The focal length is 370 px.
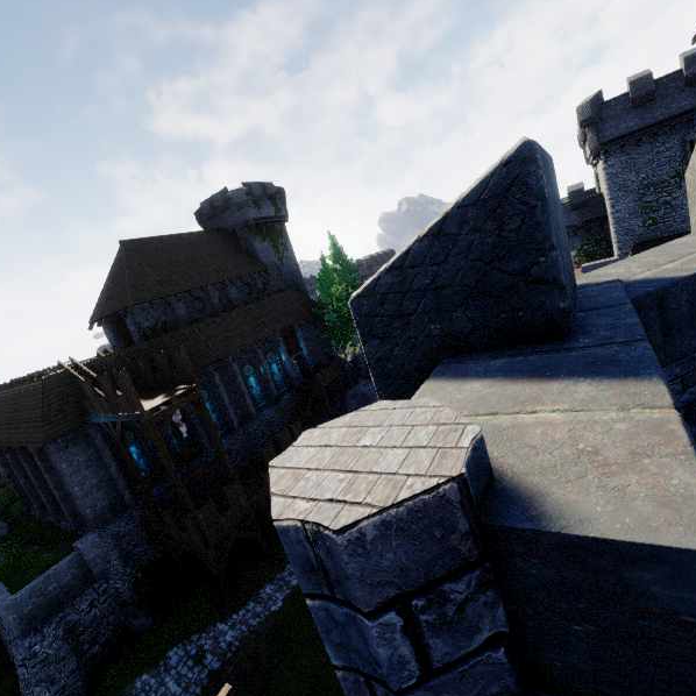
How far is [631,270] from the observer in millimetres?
2850

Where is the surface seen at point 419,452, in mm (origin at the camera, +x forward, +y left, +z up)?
(1008, -192, -280)

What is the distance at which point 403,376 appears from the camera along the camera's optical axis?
8.09 feet

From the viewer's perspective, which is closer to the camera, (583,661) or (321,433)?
(583,661)

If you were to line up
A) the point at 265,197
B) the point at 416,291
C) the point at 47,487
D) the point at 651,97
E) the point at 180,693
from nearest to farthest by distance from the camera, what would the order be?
1. the point at 416,291
2. the point at 180,693
3. the point at 47,487
4. the point at 651,97
5. the point at 265,197

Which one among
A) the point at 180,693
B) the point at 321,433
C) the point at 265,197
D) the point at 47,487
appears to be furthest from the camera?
the point at 265,197

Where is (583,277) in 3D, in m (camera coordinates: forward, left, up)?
(3.12, -1.94, 0.58)

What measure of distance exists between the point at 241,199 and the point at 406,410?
4051 centimetres

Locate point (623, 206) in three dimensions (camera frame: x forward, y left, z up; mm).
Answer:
(31046, -22556, 11608)

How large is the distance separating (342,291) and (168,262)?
16.7 m

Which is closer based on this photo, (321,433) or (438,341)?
(321,433)

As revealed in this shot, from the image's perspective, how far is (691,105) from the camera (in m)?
27.0

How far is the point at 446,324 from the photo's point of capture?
2.20 meters

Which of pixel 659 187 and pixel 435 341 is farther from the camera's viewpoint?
pixel 659 187

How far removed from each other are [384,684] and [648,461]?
871 mm

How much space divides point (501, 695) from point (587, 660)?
250 mm

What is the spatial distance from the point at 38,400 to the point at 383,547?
27.0m

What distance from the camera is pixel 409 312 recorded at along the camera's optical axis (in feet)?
7.51

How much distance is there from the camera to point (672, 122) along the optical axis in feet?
91.3

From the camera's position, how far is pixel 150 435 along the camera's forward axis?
17.8 meters

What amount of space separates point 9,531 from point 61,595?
512 inches

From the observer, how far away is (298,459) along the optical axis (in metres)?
1.19

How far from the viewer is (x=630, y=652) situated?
0.85 metres
